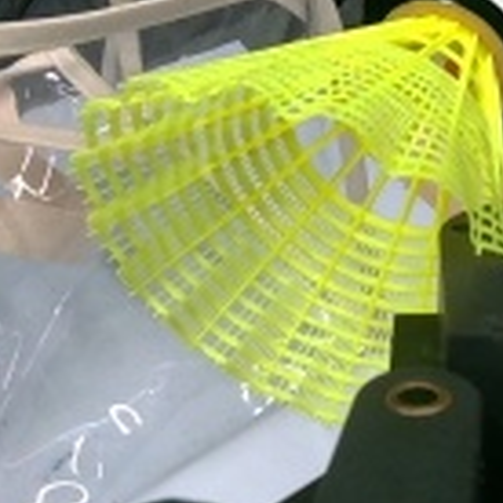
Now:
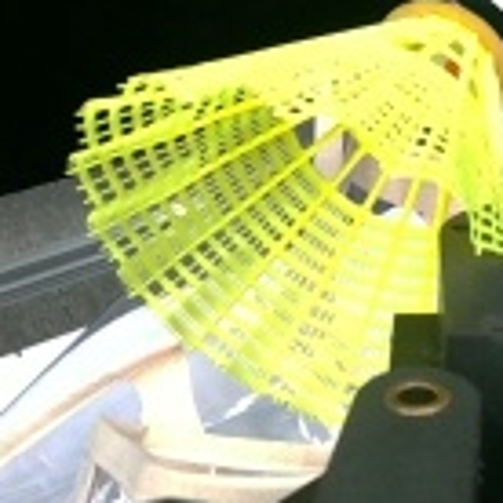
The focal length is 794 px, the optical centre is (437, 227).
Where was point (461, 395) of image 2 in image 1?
on the gripper
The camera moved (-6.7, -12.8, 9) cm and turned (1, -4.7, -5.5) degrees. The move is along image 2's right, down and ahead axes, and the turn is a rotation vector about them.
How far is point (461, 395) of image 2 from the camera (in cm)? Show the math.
Same point in image 1: it moves with the camera, so can't triangulate
Estimated depth ≈ 7.3 cm
